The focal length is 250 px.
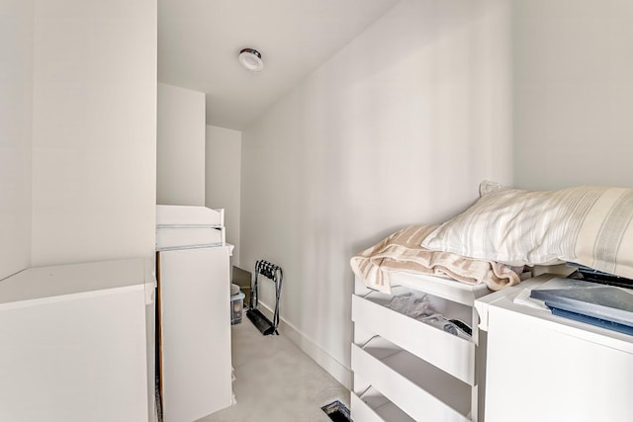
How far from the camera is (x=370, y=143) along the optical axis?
5.20 ft

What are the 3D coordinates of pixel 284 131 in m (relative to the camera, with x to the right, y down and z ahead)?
(-0.33, -0.82, 2.57)

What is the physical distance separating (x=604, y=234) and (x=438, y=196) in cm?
71

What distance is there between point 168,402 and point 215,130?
3.09 meters

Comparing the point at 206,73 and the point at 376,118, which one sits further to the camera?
the point at 206,73

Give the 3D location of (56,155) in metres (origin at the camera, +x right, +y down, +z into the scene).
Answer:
(-1.08, -0.23, 1.03)

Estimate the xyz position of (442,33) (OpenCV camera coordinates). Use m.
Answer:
(0.62, -0.87, 1.21)

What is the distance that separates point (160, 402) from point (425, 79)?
233cm

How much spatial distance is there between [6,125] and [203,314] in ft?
3.94

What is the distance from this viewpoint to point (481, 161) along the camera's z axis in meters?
1.07

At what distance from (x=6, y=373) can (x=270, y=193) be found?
2.35 m

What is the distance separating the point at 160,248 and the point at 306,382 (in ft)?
4.46

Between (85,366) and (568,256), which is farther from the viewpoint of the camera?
(85,366)

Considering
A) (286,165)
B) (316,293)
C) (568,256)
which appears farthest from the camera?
(286,165)

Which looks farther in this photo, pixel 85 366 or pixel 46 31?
pixel 46 31

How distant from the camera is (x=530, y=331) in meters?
0.53

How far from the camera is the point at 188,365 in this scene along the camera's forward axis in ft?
4.82

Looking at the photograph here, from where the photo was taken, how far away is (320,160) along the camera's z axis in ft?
6.63

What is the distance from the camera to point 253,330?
2.55m

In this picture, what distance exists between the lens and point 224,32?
1654 millimetres

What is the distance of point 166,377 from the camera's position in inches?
55.2

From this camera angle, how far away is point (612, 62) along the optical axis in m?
0.77

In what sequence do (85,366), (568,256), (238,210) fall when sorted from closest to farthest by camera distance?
(568,256) < (85,366) < (238,210)
